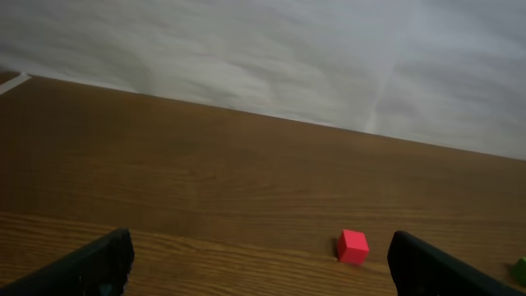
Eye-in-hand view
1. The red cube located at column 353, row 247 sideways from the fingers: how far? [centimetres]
9.9cm to the right
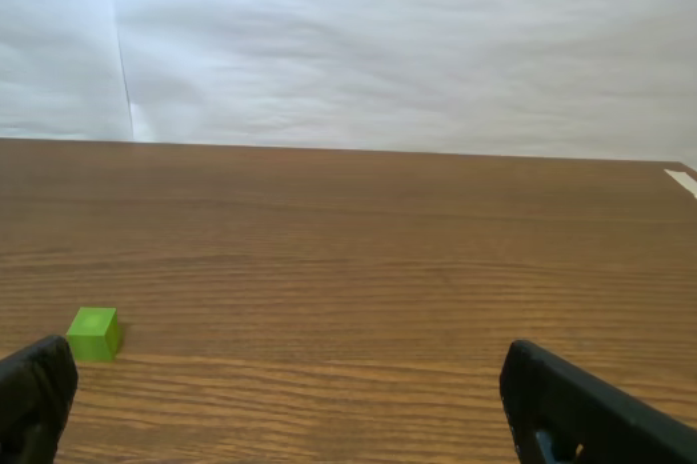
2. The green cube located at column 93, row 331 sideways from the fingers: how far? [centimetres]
13.4cm to the left
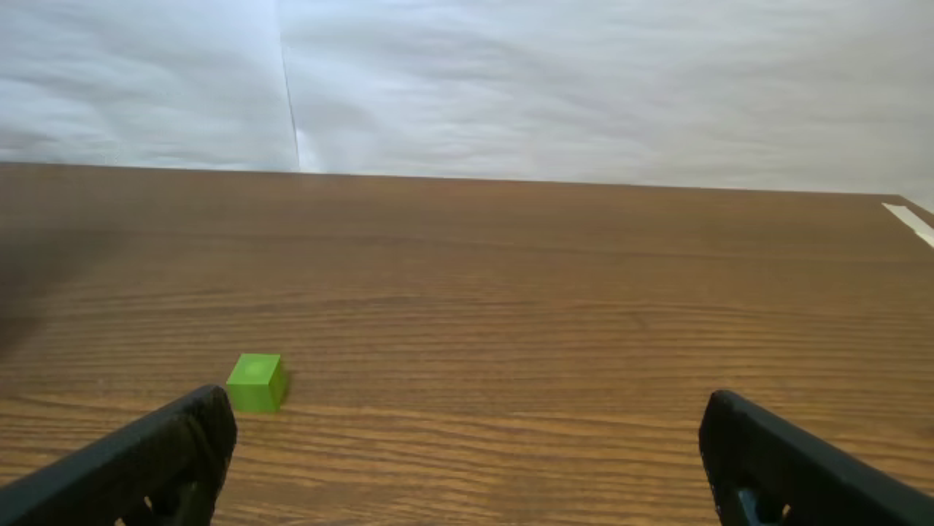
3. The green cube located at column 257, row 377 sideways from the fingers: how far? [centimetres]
13.3cm to the left
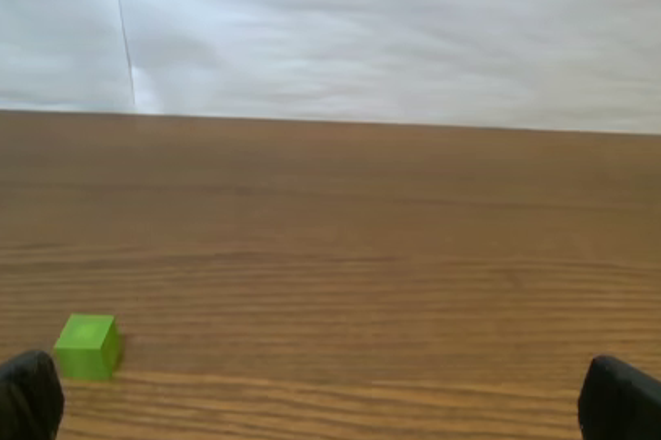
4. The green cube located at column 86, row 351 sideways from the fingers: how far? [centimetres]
13.1cm to the left
